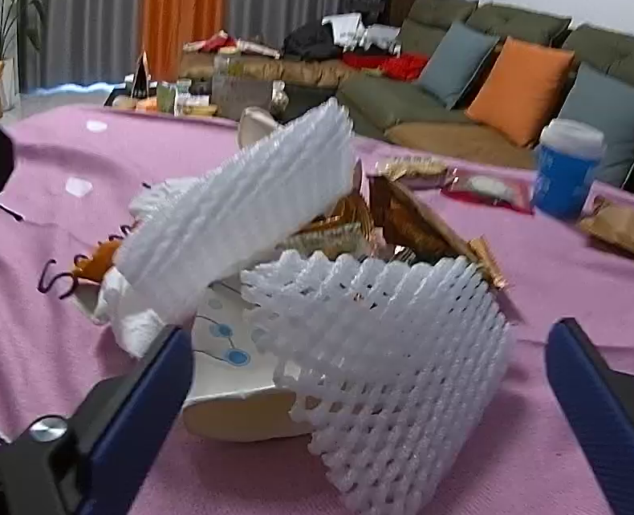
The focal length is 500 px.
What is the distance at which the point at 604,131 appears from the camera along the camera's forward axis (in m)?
1.28

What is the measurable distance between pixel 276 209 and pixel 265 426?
0.09 metres

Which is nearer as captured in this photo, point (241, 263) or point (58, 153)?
point (241, 263)

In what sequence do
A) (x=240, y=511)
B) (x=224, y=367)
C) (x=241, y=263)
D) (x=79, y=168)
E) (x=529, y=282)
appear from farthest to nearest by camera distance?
1. (x=79, y=168)
2. (x=529, y=282)
3. (x=241, y=263)
4. (x=224, y=367)
5. (x=240, y=511)

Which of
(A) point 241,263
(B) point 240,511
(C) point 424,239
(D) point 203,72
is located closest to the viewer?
(B) point 240,511

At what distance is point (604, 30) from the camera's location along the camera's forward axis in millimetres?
1513

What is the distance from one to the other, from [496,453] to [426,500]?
0.138 feet

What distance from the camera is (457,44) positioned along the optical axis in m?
2.10

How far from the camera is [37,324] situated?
0.22m

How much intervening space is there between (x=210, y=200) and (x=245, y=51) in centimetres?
267.6

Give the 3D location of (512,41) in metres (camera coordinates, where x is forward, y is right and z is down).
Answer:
(1.773, 0.797, -0.881)

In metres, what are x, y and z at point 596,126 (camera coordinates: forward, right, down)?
(1.314, 0.865, -0.393)

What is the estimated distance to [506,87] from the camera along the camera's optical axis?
175.4cm

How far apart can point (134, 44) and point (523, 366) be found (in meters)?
3.75

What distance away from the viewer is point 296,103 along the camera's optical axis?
2.42 meters

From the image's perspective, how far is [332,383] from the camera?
0.15 metres

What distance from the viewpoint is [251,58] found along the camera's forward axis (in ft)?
7.42

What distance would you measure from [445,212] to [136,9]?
11.721 ft

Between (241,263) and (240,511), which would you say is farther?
(241,263)

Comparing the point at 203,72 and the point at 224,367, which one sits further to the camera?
the point at 203,72

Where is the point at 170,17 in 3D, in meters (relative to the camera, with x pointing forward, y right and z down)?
(3.215, -1.122, -1.727)

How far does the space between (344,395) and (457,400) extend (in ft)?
0.16

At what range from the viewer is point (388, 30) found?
2918 mm
